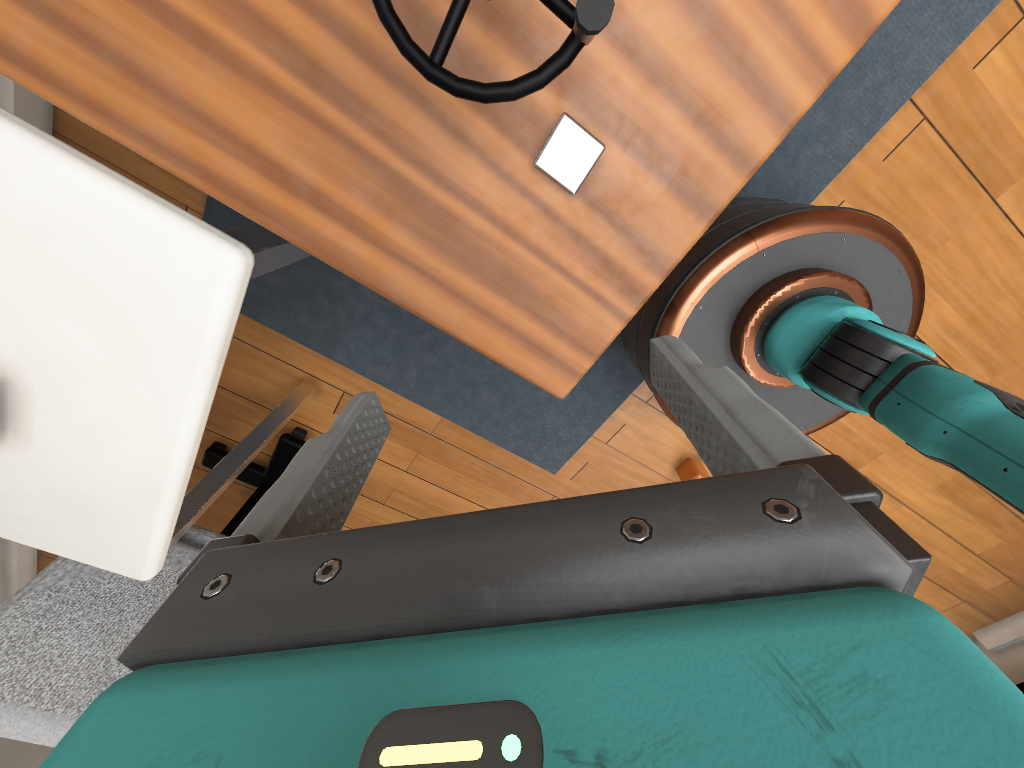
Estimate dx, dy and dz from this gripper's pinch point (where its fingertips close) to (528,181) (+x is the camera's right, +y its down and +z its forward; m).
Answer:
(0.018, -0.221, 0.251)

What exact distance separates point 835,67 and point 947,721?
0.536 metres

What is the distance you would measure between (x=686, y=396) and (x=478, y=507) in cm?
172.8

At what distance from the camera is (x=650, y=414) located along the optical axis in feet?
4.825

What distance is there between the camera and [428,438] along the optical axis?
1537 mm

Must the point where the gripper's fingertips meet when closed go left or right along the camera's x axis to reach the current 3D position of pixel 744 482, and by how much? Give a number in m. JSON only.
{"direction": "right", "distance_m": 0.037}

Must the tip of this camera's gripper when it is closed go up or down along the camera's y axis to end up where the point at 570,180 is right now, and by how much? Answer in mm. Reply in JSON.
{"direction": "up", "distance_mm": 217}

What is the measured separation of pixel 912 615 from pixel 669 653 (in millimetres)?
26

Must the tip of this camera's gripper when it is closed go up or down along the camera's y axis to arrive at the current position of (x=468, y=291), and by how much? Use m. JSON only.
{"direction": "up", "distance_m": 0.116}

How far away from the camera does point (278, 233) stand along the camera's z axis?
433mm

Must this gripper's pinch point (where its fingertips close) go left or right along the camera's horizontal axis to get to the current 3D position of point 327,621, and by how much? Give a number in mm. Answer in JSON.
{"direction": "left", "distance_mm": 27}

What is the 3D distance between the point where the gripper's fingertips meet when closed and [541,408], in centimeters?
130.2

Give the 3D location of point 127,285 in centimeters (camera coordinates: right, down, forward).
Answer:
(-48.8, -12.5, 47.2)

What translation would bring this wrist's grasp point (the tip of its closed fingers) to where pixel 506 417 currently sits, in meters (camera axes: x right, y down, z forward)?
(-0.022, 0.131, 1.316)

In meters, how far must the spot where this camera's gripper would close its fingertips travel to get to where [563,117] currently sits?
0.346

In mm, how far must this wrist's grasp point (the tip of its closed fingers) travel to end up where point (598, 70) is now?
374

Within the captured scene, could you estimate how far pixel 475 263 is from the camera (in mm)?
446

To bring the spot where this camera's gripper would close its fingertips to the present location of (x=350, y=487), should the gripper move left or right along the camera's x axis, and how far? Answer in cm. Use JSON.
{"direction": "left", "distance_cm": 5.3}

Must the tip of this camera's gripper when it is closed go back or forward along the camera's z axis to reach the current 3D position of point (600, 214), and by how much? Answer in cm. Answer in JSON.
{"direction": "forward", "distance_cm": 26.6}

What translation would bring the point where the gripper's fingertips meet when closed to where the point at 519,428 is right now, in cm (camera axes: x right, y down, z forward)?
(3.0, 17.8, 134.1)
